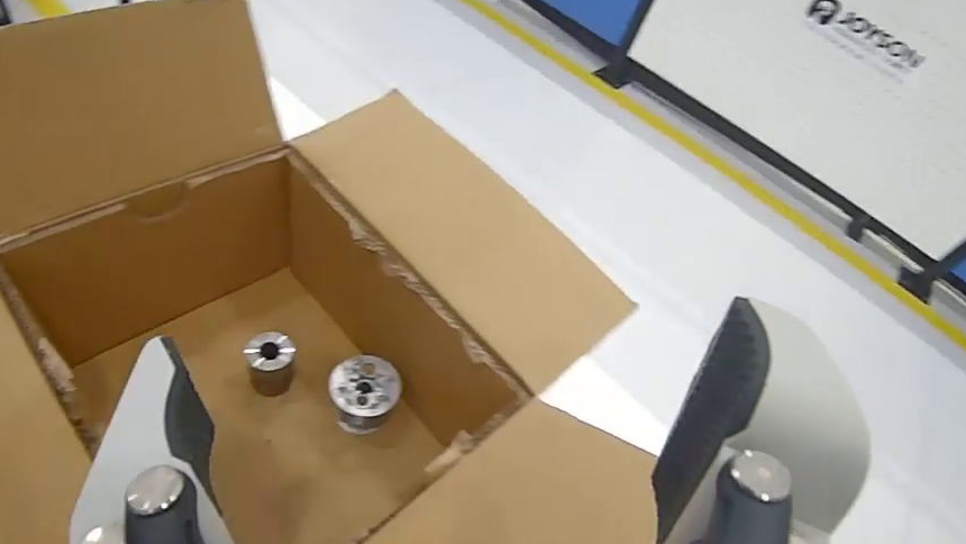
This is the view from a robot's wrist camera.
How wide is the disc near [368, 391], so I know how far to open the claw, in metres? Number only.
0.060
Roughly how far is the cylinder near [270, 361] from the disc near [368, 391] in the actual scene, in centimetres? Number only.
8.6
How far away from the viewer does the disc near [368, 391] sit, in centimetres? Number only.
47.0
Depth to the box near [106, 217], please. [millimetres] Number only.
388
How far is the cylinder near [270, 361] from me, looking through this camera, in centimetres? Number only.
45.2
